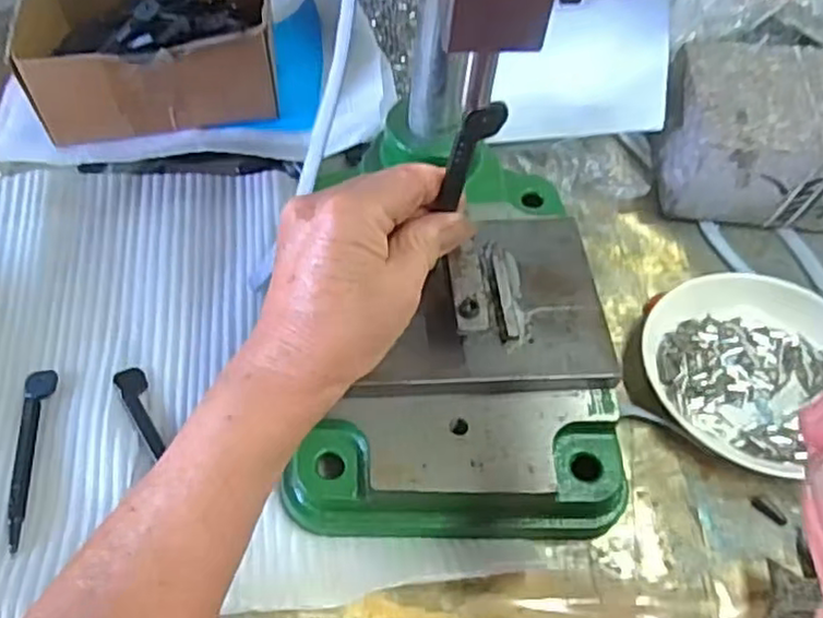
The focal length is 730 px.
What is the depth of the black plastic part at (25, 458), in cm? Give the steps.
Opposite edges: (51, 370), (9, 551)
Real span: about 9.6 cm
Apparent span = sqrt((51 - 9)^2 + (551 - 370)^2) = 186 px
Depth = focal length * real span / apparent span = 730 * 9.6 / 186 = 37.7 cm
